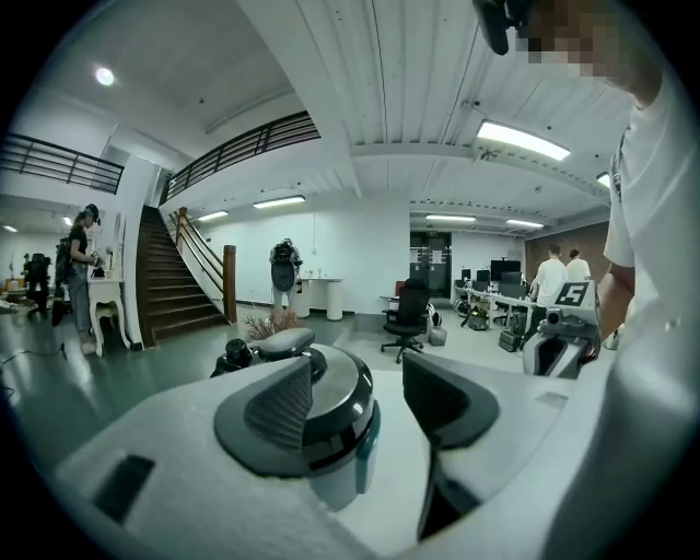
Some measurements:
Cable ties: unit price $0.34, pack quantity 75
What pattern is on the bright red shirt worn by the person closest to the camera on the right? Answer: The shirt is white, not red.
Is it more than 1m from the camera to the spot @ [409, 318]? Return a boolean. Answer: True
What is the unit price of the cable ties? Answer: $0.34
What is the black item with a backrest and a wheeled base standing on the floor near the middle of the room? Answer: It is an office chair.
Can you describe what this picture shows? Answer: A wide fisheye view from a gripper shows a bright, white-walled indoor workspace with a staircase, desks with monitors, and several people standing around.
